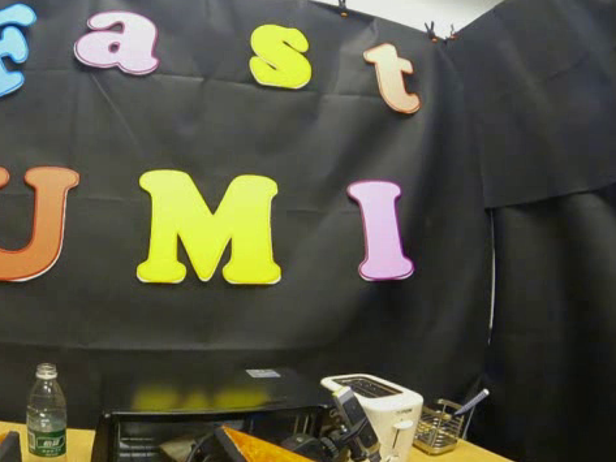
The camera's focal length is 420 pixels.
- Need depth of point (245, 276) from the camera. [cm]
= 92.8
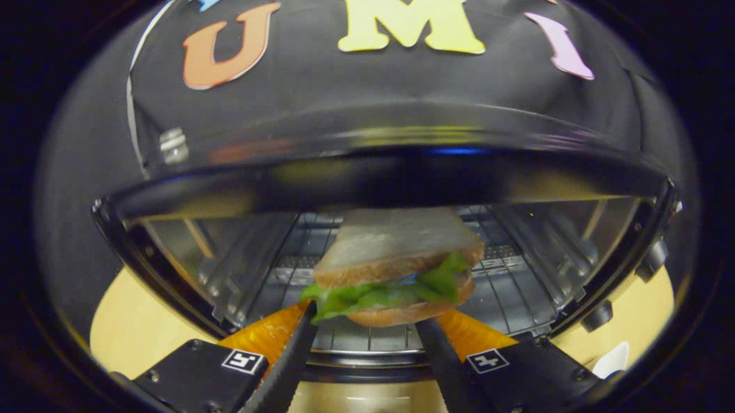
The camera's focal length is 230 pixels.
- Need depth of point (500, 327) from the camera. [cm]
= 17.2
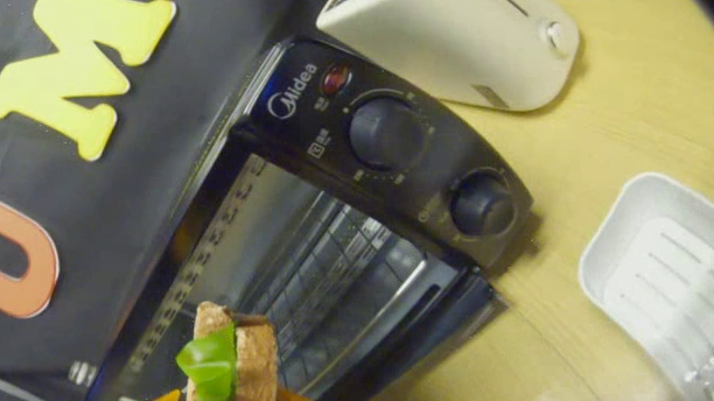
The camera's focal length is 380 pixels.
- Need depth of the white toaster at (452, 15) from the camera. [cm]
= 21.9
